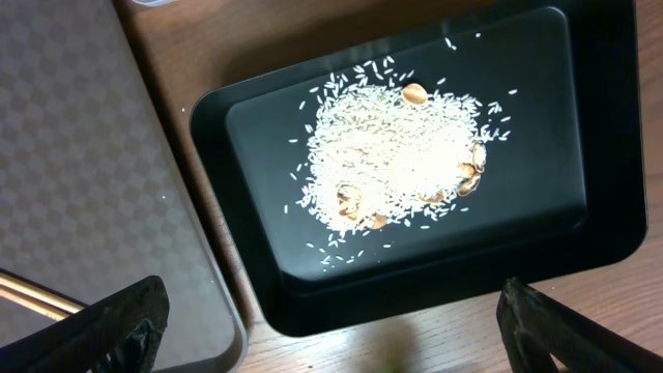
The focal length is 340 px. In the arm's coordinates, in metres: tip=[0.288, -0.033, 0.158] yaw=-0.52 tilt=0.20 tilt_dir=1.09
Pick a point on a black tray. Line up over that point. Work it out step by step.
Black tray: pixel (553, 223)
Going straight down, the gripper lands at: (331, 182)
Error right in the image ≈ 0.174 m
Error up in the image ≈ -0.032 m
Image right, in the arm's axes = (cos(yaw), sin(yaw)) = (cos(-0.52), sin(-0.52)) = (0.868, -0.497)
Image up, in the arm's axes = (-sin(yaw), cos(yaw)) = (0.497, 0.868)
Move = error right × image right + error up × image up = 0.174 × (0.868, -0.497) + (-0.032) × (0.497, 0.868) = (0.135, -0.114) m
Target = tip + move = (0.288, -0.033) + (0.135, -0.114) = (0.423, -0.147) m
Length of the move = √(0.135² + (-0.114)²) = 0.177 m
Already lined up (within 0.02 m)? 0.177 ≥ 0.02, so no
